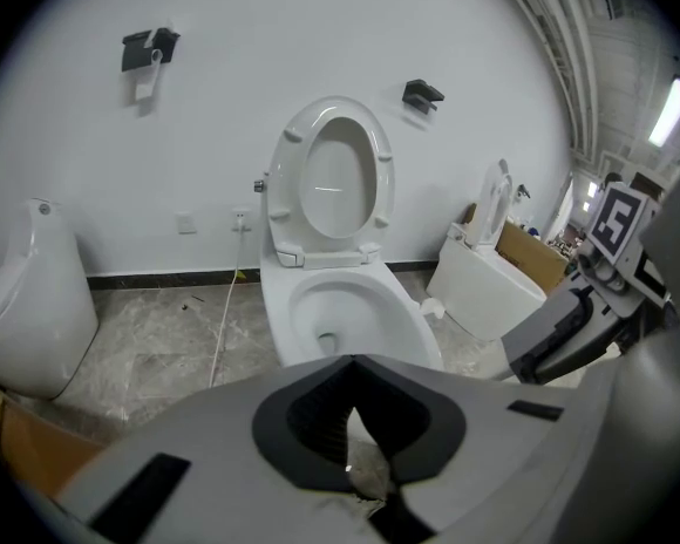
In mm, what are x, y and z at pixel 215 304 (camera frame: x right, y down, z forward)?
(-581, 152, 723)

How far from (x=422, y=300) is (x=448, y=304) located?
0.528 ft

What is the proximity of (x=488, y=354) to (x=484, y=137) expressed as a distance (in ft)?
4.446

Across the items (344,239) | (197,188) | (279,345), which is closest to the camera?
(279,345)

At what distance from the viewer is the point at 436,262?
136.7 cm

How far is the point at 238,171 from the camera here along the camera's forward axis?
566 mm

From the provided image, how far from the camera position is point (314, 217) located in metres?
0.449

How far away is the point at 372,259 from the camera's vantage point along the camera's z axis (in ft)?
1.760

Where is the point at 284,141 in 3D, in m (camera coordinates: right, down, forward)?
(-0.124, -0.286, 0.325)

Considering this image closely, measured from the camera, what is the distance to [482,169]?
930 mm

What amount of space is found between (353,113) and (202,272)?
899mm

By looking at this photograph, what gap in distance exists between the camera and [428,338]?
0.349m

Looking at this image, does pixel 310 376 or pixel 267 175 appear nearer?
pixel 310 376

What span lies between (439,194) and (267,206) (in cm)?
102.9

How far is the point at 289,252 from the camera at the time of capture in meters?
0.424

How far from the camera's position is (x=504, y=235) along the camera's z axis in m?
0.887

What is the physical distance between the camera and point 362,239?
50.3cm

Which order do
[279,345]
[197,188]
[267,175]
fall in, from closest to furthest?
[279,345], [267,175], [197,188]

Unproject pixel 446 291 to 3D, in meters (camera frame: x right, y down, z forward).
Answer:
(0.644, 0.120, 0.973)

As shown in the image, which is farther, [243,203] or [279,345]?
[243,203]

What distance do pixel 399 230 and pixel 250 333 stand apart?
0.962m

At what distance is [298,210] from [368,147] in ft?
0.822

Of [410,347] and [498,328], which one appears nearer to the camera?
[410,347]
